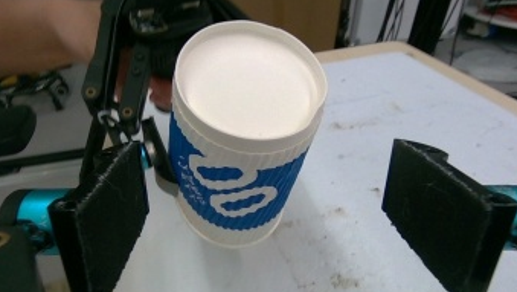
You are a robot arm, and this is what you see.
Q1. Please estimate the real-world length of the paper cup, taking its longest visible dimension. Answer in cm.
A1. 11.2

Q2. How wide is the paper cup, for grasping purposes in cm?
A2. 5.9

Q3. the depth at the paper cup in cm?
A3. 13.9

